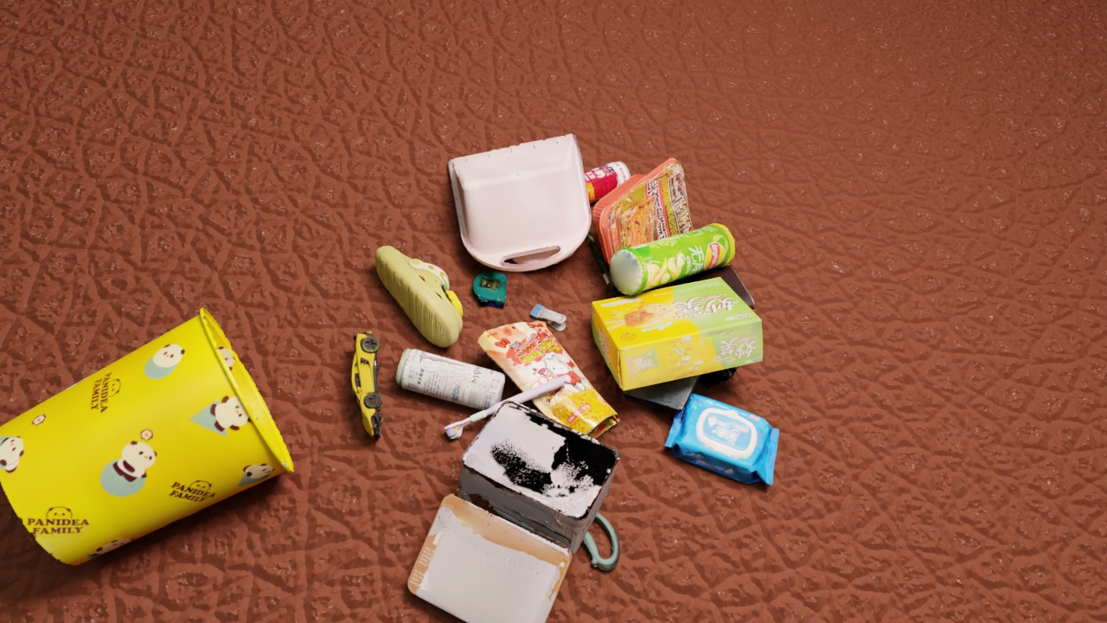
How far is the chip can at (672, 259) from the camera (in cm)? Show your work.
Edge pixels: (611, 276), (734, 242)
Real size parallel to the image plane: about 19.7 cm
Size in pixels = sqrt((734 - 611)^2 + (276 - 242)^2) = 128 px
Focal length: about 790 px
Depth = focal length * real size / size in pixels = 790 * 19.7 / 128 = 121.6 cm
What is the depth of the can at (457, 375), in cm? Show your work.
Edge pixels: (397, 365), (502, 394)
Real size parallel to the image plane: about 15.2 cm
Size in pixels = sqrt((502 - 397)^2 + (394 - 365)^2) = 109 px
Depth = focal length * real size / size in pixels = 790 * 15.2 / 109 = 110.2 cm
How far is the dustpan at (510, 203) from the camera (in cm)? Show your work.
Edge pixels: (457, 221), (587, 195)
Real size parallel to the image plane: about 21.3 cm
Size in pixels = sqrt((587 - 457)^2 + (221 - 195)^2) = 133 px
Depth = focal length * real size / size in pixels = 790 * 21.3 / 133 = 126.5 cm
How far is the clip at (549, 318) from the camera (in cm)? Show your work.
Edge pixels: (531, 310), (565, 326)
Real size parallel to the image plane: about 5.8 cm
Size in pixels = sqrt((565 - 531)^2 + (326 - 310)^2) = 38 px
Depth = focal length * real size / size in pixels = 790 * 5.8 / 38 = 120.6 cm
